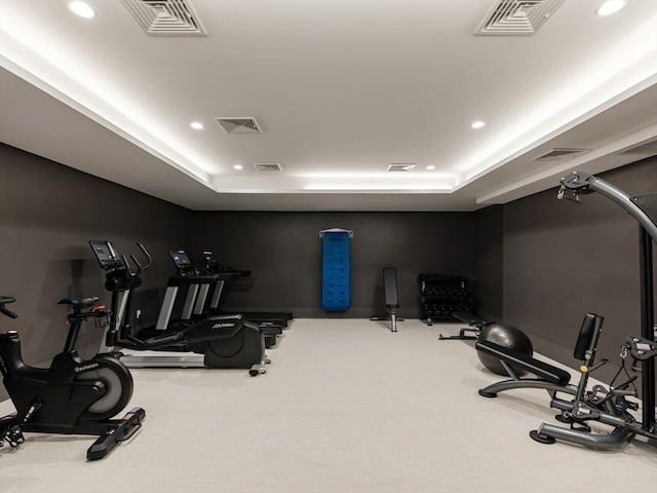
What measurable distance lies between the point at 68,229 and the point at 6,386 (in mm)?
1974

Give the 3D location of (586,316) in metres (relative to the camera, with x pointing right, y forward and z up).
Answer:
(2.06, 2.37, -0.56)

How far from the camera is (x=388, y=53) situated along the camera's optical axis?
2.06m

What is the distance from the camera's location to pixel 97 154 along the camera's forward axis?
311 centimetres

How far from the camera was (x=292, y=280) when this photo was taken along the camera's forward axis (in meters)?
6.66

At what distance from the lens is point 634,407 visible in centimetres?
223

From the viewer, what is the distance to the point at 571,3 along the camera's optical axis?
1.66 meters

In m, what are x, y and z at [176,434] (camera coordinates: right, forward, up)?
(-1.15, 2.25, -1.42)

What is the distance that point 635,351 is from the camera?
2.04 metres

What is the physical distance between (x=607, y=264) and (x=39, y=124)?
5615mm

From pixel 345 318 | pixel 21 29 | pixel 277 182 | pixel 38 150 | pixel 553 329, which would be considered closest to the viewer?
pixel 21 29

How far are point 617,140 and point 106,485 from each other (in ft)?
15.4

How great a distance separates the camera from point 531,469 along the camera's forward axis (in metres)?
1.91

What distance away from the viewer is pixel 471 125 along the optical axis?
126 inches

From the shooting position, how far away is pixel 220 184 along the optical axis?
5.09 metres

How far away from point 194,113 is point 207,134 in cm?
51

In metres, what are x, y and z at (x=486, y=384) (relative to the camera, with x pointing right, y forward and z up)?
(1.69, 3.20, -1.48)

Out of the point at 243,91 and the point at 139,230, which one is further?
the point at 139,230

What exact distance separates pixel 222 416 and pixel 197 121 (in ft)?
9.35

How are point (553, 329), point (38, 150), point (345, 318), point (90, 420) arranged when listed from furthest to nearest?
point (345, 318), point (553, 329), point (38, 150), point (90, 420)

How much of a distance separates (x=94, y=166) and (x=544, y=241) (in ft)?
19.6

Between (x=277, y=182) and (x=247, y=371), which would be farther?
(x=277, y=182)

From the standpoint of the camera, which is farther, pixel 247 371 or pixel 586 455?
pixel 247 371
